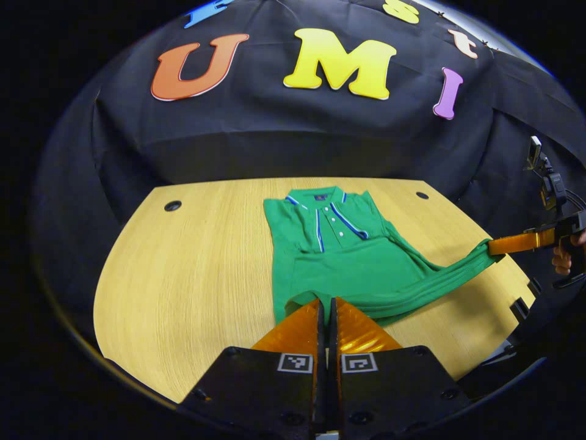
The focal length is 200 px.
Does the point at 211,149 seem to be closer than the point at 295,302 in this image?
No

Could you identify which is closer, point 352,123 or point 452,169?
point 352,123

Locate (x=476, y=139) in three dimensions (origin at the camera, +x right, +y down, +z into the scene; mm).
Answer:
(809, -443, 519)

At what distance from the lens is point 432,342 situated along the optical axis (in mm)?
174

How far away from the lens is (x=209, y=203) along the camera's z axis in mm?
490

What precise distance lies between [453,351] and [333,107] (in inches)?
27.54

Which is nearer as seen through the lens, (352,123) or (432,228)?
(432,228)

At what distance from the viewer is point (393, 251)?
33.9 centimetres

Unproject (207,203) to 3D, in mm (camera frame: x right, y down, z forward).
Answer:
(-232, -49, 489)

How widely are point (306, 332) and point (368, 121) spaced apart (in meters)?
0.638

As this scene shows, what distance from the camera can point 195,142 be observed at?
491mm

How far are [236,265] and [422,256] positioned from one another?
1.142ft

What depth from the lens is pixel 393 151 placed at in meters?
0.590

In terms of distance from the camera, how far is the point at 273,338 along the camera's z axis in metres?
0.089

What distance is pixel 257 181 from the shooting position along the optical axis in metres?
0.601

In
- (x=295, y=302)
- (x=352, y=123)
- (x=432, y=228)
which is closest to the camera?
(x=295, y=302)

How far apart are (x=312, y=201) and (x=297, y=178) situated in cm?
17.5

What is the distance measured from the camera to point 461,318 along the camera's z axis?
0.195 metres

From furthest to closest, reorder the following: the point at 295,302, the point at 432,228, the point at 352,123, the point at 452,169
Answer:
the point at 452,169
the point at 352,123
the point at 432,228
the point at 295,302

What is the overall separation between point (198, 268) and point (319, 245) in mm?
226

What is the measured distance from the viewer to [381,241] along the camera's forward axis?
14.42 inches

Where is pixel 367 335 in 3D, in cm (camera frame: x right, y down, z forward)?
(3.7, 7.2, 8.4)

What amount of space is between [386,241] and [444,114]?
62.5cm
